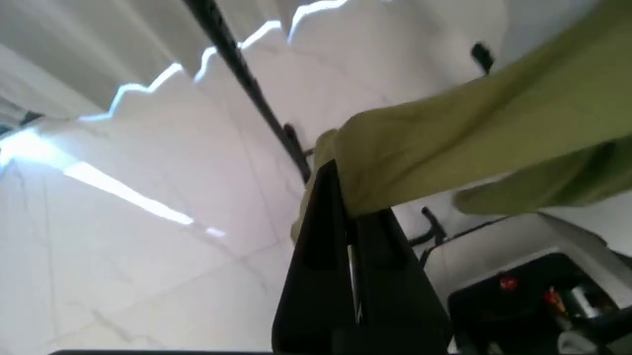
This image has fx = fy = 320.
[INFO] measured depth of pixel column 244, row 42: 128 centimetres
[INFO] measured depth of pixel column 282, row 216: 105 centimetres
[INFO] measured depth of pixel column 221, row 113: 121 centimetres
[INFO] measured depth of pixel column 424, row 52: 117 centimetres
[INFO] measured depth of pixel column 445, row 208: 98 centimetres
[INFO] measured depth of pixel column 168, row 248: 106 centimetres
